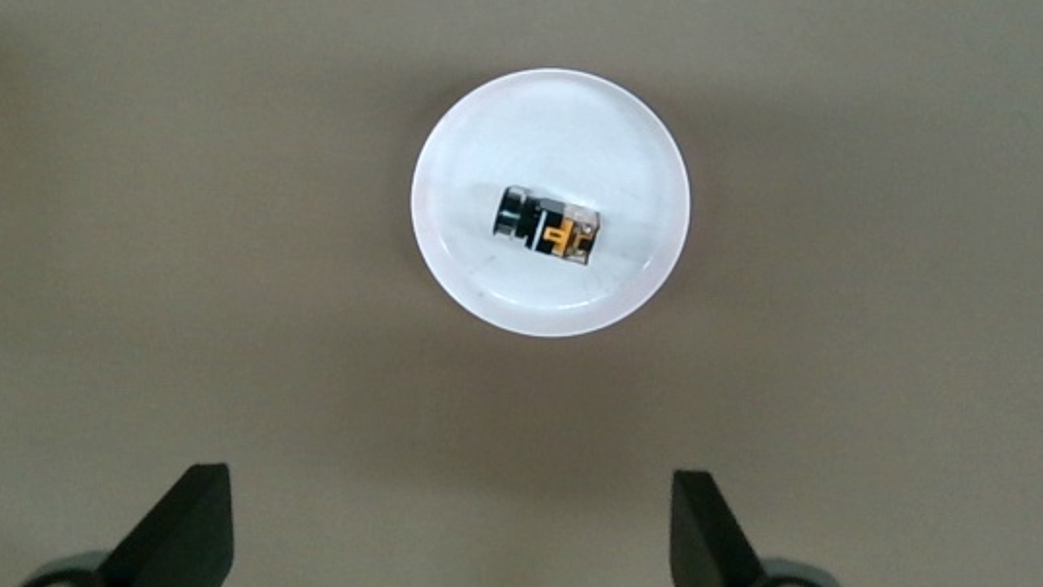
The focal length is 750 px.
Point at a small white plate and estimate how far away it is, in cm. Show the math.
Position in the image: (562, 135)
Edges: (412, 202), (688, 202)
Size in the image = 688 − 412 = 276 px
Physical size ≈ 18.5 cm
Distance = focal length × physical size / size in the image = 750 × 18.5 / 276 = 50.3 cm
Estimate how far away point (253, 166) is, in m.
0.53
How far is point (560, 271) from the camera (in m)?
0.53
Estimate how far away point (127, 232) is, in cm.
55.3
